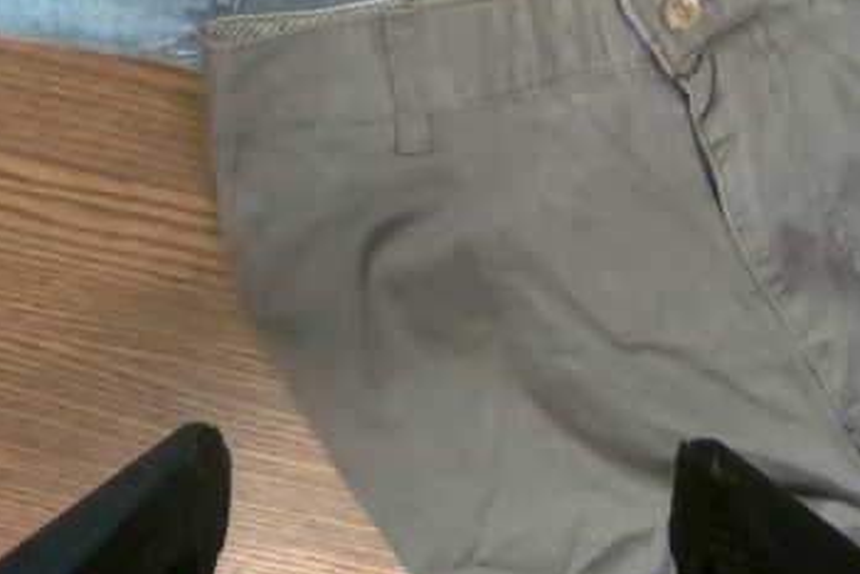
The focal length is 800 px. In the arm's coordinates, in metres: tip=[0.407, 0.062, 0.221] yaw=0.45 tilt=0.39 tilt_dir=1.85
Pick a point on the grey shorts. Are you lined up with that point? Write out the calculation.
Grey shorts: at (774, 185)
Spot straight below the gripper: (415, 228)
Gap right in the image ≈ 0.147 m
Gap up in the image ≈ 0.018 m
Image right, in the arm's axes = (cos(yaw), sin(yaw)) = (cos(0.45), sin(0.45)) = (0.900, 0.435)
Image up, in the arm's axes = (-sin(yaw), cos(yaw)) = (-0.435, 0.900)
Move = gap right · image right + gap up · image up = 0.147 · (0.900, 0.435) + 0.018 · (-0.435, 0.900) = (0.124, 0.080) m
Goal = tip + move = (0.407, 0.062) + (0.124, 0.080) = (0.531, 0.142) m
Distance to move = √(0.124² + 0.080²) = 0.148 m
Lined up (within 0.02 m)? 0.148 ≥ 0.02, so no
